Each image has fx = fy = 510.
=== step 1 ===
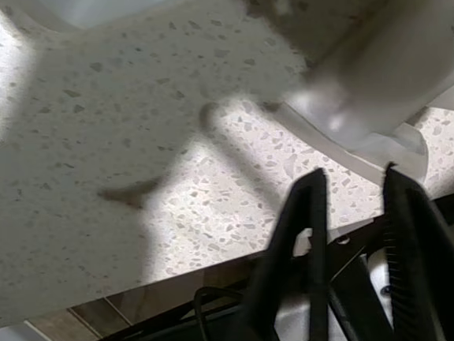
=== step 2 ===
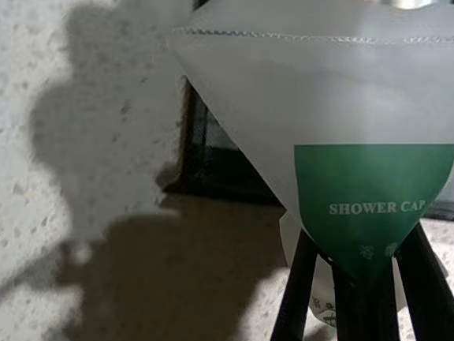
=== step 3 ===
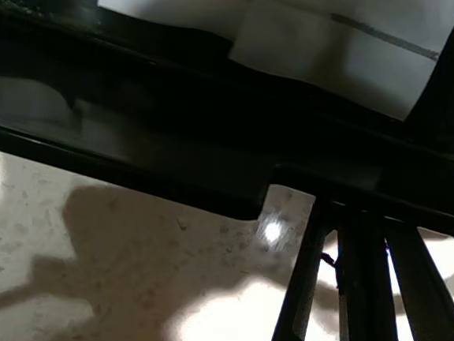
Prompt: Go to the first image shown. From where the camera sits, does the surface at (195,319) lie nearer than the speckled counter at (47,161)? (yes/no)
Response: No.

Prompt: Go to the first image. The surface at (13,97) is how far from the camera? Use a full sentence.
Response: Looking through the camera, the surface at (13,97) is about 217 mm away.

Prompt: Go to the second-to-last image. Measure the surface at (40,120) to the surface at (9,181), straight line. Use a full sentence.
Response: Between the surface at (40,120) and the surface at (9,181), the distance is 32 mm.

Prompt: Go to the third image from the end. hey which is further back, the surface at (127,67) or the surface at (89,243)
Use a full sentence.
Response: Between the surface at (89,243) and the surface at (127,67), the one that lies farther from the camera is the surface at (89,243).

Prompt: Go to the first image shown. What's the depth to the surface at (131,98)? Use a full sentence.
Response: The camera sees the surface at (131,98) at a depth of 216 mm.

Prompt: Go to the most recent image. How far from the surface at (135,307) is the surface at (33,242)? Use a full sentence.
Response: The Euclidean distance from the surface at (33,242) to the surface at (135,307) measures 39 mm.

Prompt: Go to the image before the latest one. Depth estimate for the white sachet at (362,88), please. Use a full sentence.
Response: From where the picture was taken, the white sachet at (362,88) is about 82 mm away.

